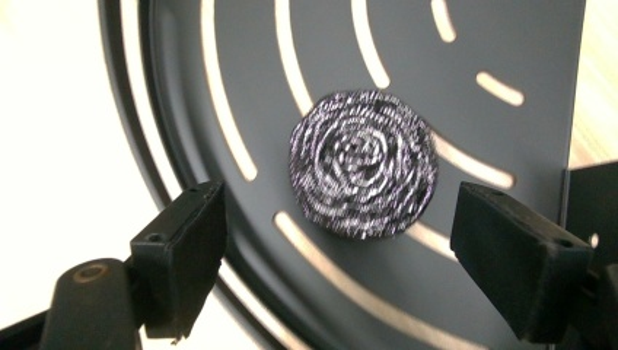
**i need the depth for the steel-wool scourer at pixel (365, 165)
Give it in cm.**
roughly 11.8cm

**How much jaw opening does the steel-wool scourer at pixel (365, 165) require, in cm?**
roughly 5.6cm

